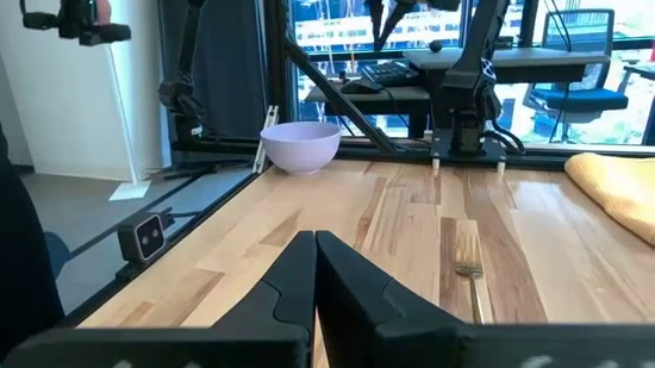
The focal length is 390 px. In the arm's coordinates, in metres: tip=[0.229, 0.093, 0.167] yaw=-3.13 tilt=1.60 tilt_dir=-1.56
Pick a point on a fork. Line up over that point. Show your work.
Fork: at (467, 251)
Where the gripper would land: below the picture
Offset right in the picture ≈ 0.195 m
Offset up in the picture ≈ 0.295 m
Picture right, in the arm's axes = (cos(yaw), sin(yaw)) = (cos(-3.13), sin(-3.13)) = (-1.000, -0.012)
Picture up, in the arm's axes = (-sin(yaw), cos(yaw)) = (0.012, -1.000)
Move = offset right × picture right + offset up × picture up = 0.195 × (-1.000, -0.012) + 0.295 × (0.012, -1.000) = (-0.191, -0.297) m
Target = tip + move = (0.229, 0.093) + (-0.191, -0.297) = (0.038, -0.204) m
Distance to move = √((-0.191)² + (-0.297)²) = 0.353 m
Lined up to begin with (within 0.02 m)? 0.353 ≥ 0.02, so no
